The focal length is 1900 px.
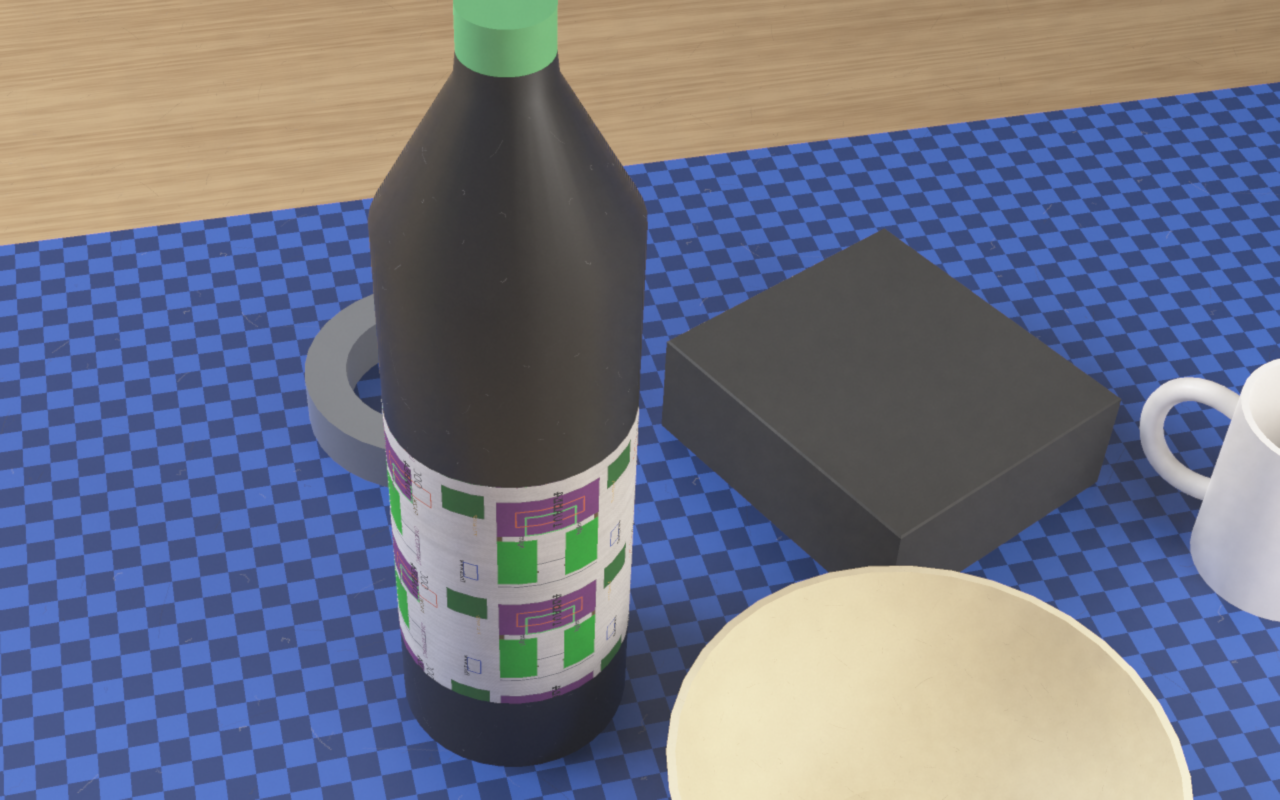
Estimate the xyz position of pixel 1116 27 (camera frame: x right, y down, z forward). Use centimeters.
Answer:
(57.6, -45.0, 229.3)

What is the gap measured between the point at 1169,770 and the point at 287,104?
163.4cm

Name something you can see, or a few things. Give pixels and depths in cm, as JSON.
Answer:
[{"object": "bottle", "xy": [510, 396], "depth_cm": 59.0}, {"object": "box", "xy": [886, 412], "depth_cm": 79.9}]

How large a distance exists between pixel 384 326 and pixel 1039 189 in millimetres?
504

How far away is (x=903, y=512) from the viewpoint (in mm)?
757

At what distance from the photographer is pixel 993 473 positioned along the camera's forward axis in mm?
775

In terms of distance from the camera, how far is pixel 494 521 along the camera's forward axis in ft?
2.066

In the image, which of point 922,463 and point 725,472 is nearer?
point 922,463

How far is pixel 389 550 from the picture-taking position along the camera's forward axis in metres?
0.803

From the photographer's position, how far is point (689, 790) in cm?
66.5

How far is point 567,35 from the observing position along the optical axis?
2236 millimetres

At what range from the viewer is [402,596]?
0.694 m

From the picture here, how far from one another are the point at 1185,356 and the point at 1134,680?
27.6 centimetres

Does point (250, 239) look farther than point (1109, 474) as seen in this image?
Yes

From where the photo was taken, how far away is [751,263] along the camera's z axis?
94.9 cm

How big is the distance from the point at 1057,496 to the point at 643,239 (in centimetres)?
31.2

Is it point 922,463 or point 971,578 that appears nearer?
point 971,578

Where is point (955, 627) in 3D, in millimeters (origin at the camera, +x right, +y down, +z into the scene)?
(120, 86, 720)
